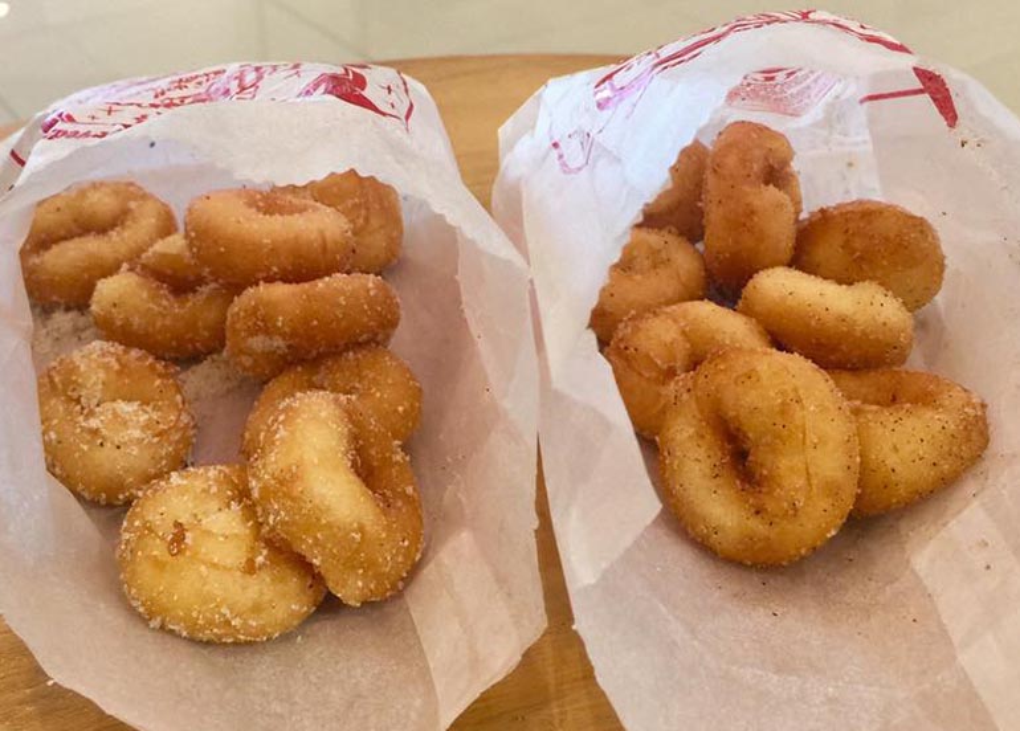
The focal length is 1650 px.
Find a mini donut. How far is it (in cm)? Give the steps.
Position in the image: (339, 497)
Edge pixels: (284, 401), (395, 589)
Apparent size = √((395 − 284)² + (589 − 401)²) = 218 px
Real size ≈ 4.7 cm
Depth = focal length × real size ÷ apparent size = 1650 × 4.7 ÷ 218 = 35.6 cm
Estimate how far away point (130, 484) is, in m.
0.383
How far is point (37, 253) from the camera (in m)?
0.435
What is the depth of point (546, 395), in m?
0.358
